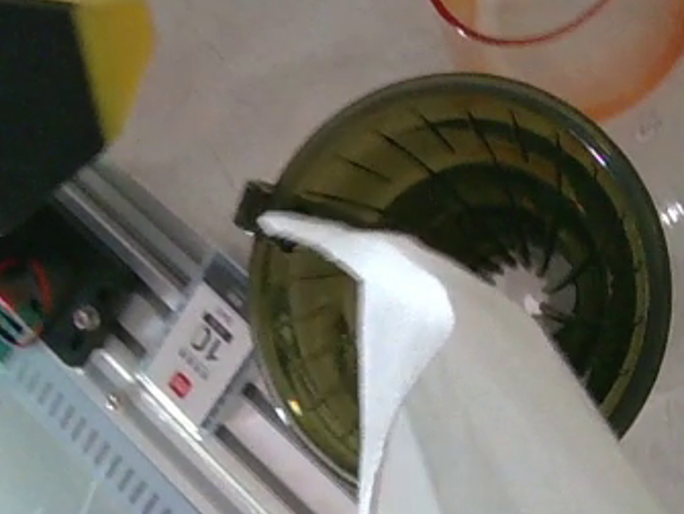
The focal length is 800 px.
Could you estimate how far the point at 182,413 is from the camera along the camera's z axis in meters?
0.426

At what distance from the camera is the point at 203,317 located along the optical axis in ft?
1.371

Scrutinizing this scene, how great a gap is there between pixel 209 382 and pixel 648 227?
0.946 ft

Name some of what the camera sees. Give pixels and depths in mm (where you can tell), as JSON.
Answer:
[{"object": "dripper", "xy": [529, 192], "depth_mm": 212}, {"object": "coffee filter", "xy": [529, 437]}]

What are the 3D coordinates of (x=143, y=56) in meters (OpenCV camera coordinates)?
(-0.051, -0.052, 0.215)

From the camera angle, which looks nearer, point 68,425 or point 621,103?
point 621,103

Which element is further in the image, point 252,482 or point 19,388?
point 19,388

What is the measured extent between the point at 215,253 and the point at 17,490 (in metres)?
0.214

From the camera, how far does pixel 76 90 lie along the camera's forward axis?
19.4 centimetres

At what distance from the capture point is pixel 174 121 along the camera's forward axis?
0.441 metres

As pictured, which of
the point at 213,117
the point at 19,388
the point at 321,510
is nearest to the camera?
the point at 321,510

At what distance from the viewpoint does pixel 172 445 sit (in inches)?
17.29

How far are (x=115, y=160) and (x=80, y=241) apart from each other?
1.98 inches

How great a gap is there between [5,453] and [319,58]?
0.313 metres

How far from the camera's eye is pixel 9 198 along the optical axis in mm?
194

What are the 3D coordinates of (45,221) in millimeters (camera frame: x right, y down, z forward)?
(-170, -20, 467)

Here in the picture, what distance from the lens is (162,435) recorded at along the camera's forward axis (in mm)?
443

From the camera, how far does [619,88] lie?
339 mm
